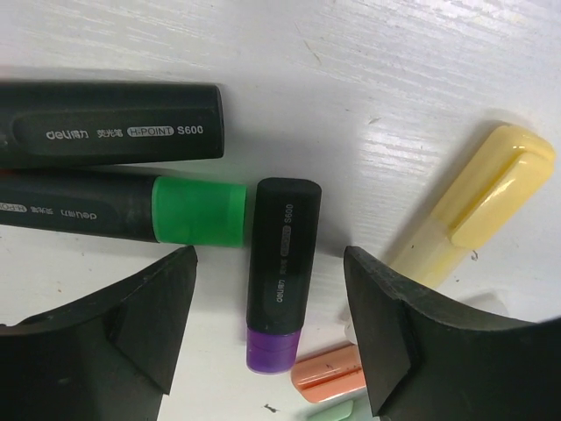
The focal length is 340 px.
Input: Does the yellow pastel pen near (511, 166) lie closer than 20 centimeters to the tips of the claw?
Output: Yes
